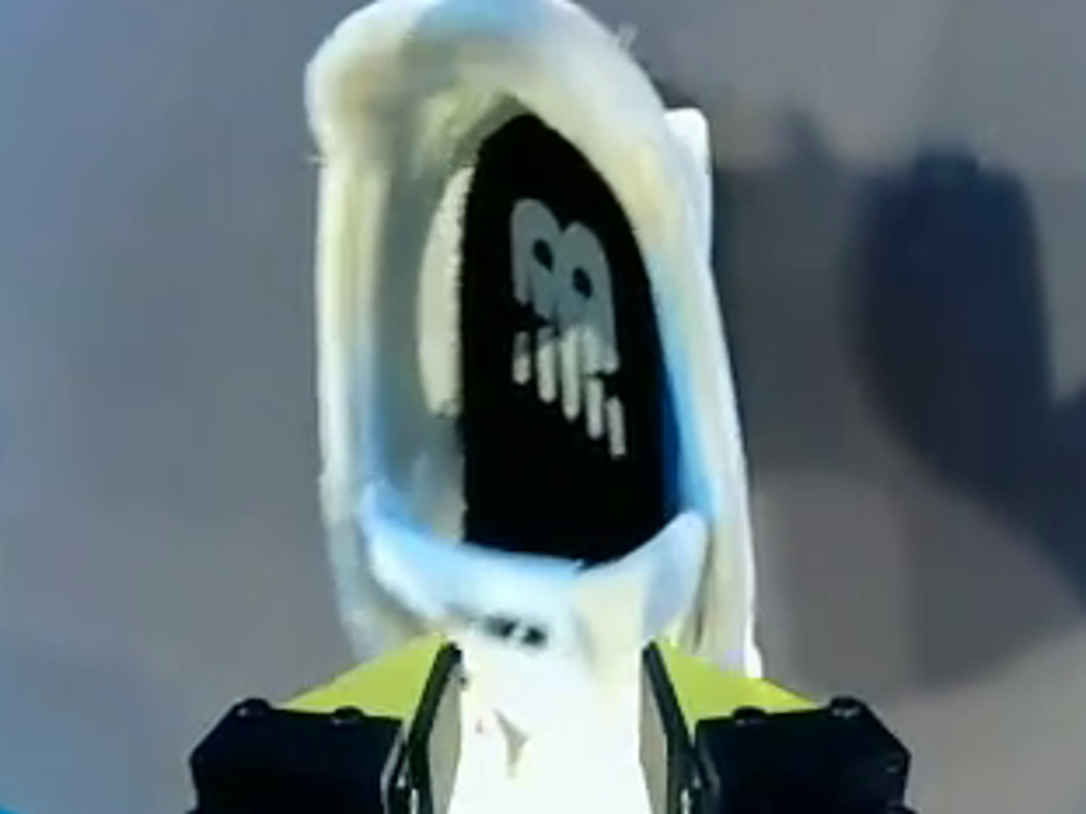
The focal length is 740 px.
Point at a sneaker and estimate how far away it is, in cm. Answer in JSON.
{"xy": [532, 483], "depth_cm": 17.8}
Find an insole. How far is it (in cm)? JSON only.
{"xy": [563, 386], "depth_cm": 17.3}
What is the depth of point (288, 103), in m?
0.21
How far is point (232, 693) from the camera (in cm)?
24.7
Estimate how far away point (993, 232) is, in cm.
19.8
